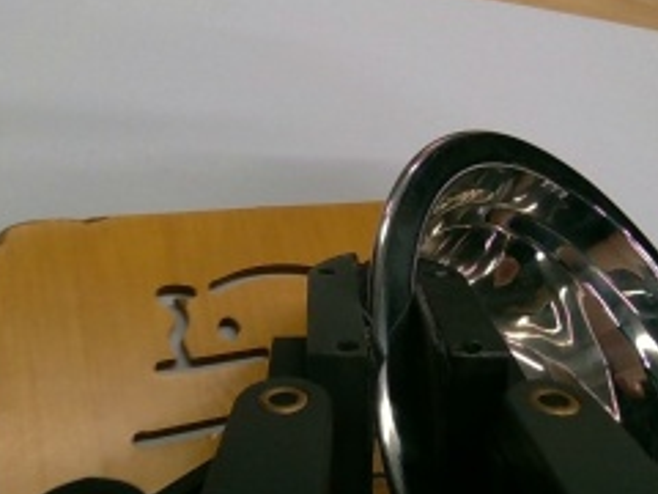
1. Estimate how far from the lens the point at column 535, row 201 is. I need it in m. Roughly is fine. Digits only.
0.17
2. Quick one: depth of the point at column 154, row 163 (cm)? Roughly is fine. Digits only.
18
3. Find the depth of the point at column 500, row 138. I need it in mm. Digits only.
162
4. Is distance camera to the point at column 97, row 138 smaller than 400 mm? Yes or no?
yes
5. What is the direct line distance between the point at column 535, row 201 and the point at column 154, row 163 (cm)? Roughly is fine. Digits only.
11
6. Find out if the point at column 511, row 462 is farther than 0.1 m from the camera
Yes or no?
no
